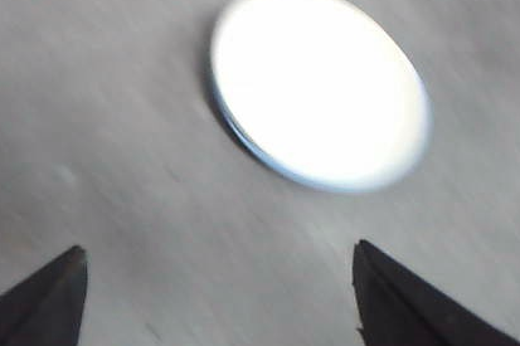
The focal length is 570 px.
How far should the end effector advance along its axis to be level with the white plate at x=320, y=93? Tell me briefly.
Answer: I'd say 40.1cm.
Identify whether the white plate at x=320, y=93 is left or right of the gripper in the image. Tell me briefly.
Answer: For the white plate at x=320, y=93, it's right.
